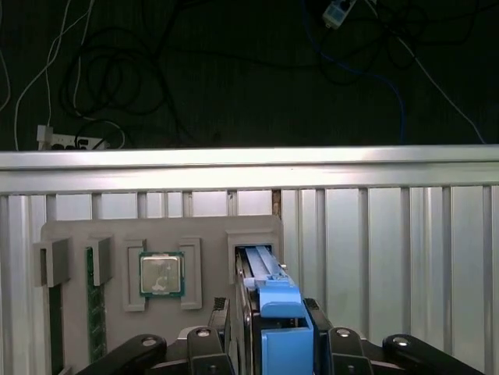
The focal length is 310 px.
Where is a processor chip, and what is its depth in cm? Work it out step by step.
Location: (161, 273)
Edges: (139, 274), (183, 274)
Apparent size = 183 - 139 = 44 px
Actual size ≈ 3.6 cm
Distance = focal length × actual size / apparent size = 310 × 3.6 / 44 = 25.4 cm
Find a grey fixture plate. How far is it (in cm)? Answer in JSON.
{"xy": [110, 235], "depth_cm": 26.0}
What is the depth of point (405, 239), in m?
0.283
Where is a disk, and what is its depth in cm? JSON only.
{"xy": [264, 269], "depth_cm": 17.5}
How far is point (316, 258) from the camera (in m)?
0.279
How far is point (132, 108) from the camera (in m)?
1.090
